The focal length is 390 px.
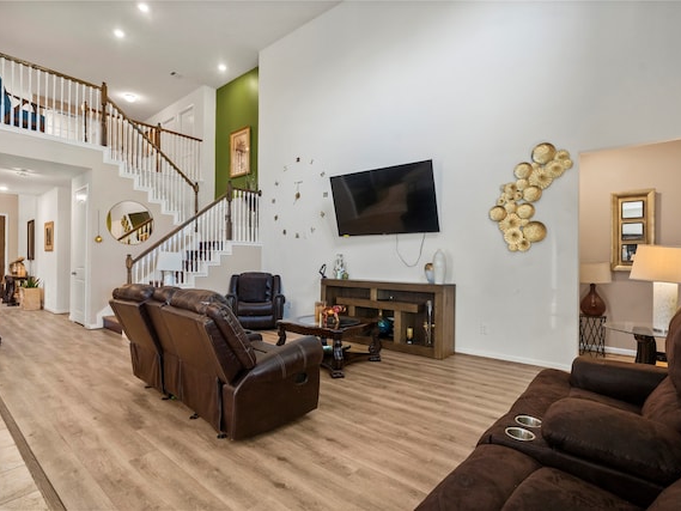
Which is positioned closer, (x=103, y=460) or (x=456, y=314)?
(x=103, y=460)

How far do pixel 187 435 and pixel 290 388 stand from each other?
0.74m

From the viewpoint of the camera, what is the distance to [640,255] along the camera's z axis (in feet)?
10.9

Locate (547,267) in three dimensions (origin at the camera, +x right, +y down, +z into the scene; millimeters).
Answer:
(2245, 130, 4258)

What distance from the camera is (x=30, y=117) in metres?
5.81

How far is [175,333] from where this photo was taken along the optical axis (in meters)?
2.68

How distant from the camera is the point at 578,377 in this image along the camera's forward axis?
211 centimetres

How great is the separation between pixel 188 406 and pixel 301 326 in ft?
5.12

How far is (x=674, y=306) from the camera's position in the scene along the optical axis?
3241mm

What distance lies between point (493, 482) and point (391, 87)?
5314 mm

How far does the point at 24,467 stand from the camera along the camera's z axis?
2082 mm

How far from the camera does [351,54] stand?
19.7 feet

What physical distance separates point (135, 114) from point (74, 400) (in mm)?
9992

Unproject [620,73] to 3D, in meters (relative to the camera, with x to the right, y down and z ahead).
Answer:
(2.74, -1.78, 3.86)

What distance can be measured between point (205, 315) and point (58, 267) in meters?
7.69

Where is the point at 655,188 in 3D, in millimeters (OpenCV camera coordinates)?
(3660, -780, 4593)

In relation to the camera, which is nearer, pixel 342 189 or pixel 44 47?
pixel 342 189

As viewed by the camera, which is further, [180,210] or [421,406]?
[180,210]

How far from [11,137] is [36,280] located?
479cm

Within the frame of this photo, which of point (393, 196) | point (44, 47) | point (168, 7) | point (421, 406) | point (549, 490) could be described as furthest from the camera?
point (44, 47)

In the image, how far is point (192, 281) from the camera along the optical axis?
6434 millimetres

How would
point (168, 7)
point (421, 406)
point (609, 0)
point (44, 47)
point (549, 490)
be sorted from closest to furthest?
point (549, 490) → point (421, 406) → point (609, 0) → point (168, 7) → point (44, 47)

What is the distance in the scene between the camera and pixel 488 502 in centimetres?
111
